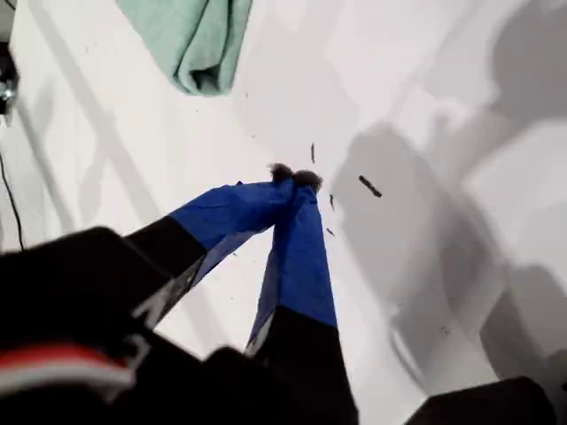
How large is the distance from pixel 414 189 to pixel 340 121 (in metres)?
0.051

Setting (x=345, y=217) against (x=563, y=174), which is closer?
(x=563, y=174)

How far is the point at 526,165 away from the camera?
0.546ft

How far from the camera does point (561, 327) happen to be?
162mm

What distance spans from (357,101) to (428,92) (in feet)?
0.113

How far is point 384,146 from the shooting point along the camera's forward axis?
20.2 cm

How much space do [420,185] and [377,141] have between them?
2.9 centimetres

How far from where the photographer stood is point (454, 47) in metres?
0.179

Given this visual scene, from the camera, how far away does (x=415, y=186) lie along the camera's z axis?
7.65 inches

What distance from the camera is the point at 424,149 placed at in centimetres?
19.0

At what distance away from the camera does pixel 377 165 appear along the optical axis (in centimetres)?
20.6

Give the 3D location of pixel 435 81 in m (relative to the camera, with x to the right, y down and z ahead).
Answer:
(0.065, -0.056, 0.185)

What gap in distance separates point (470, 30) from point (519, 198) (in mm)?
70

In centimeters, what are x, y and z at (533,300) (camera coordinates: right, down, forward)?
(9.7, 3.4, 16.8)

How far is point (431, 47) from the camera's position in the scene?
0.607ft

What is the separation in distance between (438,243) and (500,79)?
0.229 feet

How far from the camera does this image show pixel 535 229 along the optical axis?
16.5 centimetres

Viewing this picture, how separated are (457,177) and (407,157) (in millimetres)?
24

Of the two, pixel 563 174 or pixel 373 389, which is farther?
pixel 373 389

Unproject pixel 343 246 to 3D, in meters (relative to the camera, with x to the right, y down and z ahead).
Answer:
(0.032, 0.017, 0.223)
